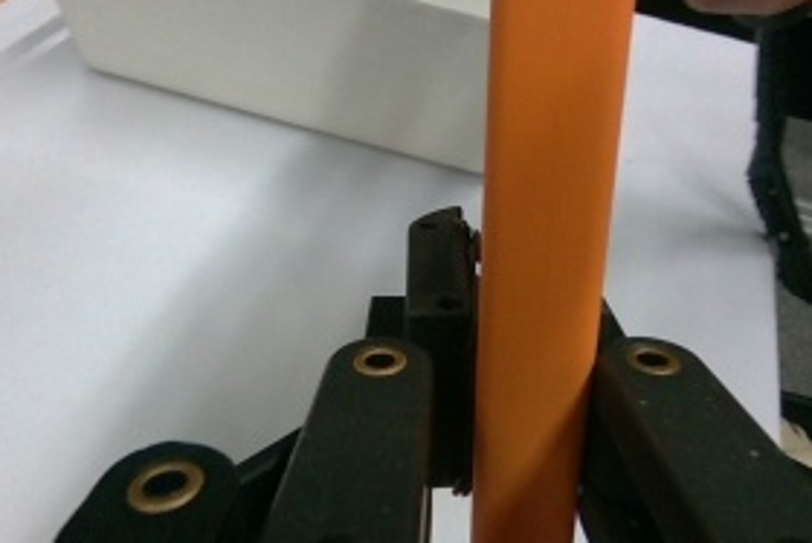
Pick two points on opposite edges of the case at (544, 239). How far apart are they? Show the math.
Physical size ≈ 1.4 cm
Endpoints: (483, 237), (608, 243)
Size in pixels = √((608 - 483)² + (243 - 237)²) = 125 px
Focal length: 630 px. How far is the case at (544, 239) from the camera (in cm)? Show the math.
Depth = focal length × physical size / size in pixels = 630 × 1.4 / 125 = 7.1 cm
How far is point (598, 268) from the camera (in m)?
0.07
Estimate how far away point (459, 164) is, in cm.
33.1
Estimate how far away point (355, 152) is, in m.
0.34
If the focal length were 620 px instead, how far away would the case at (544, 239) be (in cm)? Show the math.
Depth = focal length × physical size / size in pixels = 620 × 1.4 / 125 = 6.9 cm
